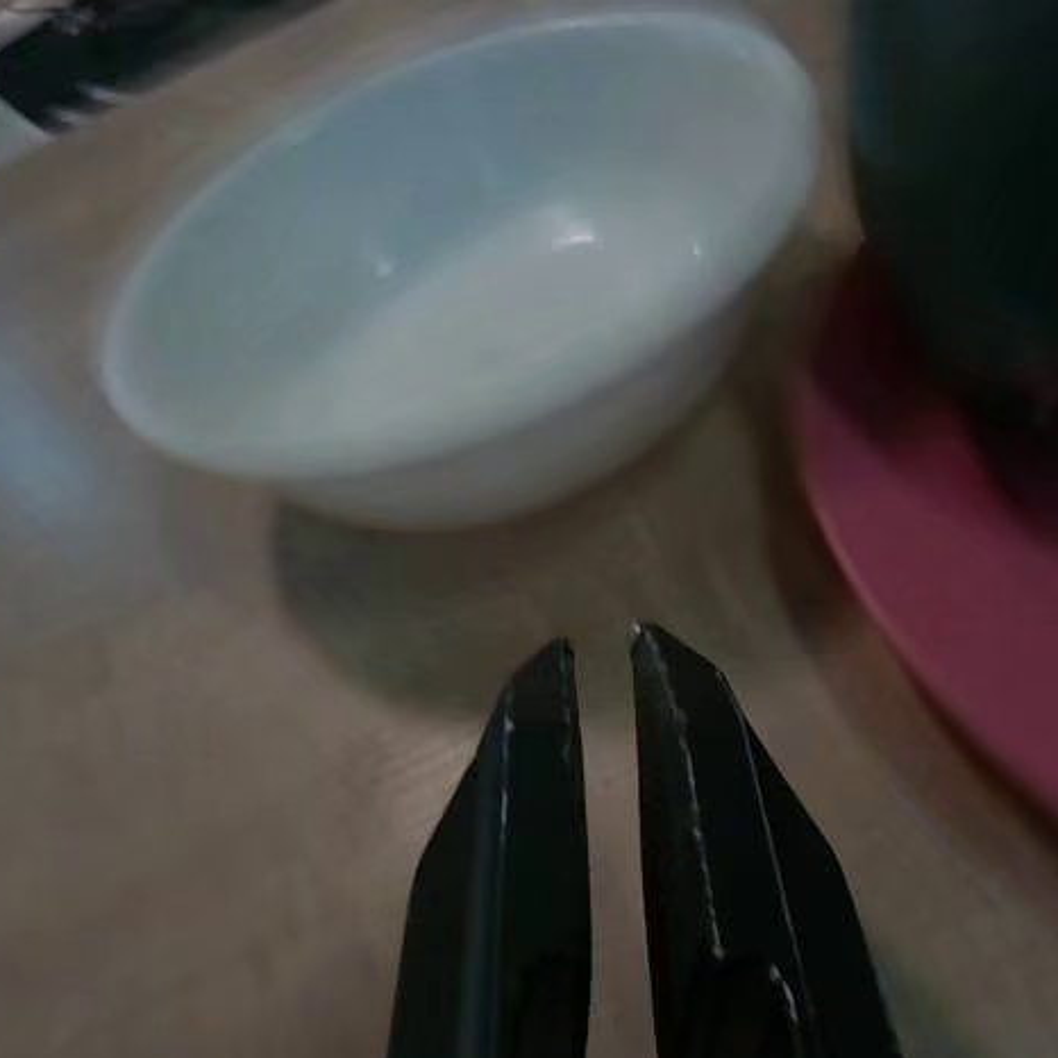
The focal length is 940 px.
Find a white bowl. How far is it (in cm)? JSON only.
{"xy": [441, 305], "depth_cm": 23.5}
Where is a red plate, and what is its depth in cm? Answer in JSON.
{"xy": [1056, 591], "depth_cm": 13.7}
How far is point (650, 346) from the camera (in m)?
0.14
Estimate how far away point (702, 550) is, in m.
0.17
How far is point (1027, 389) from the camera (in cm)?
13.6
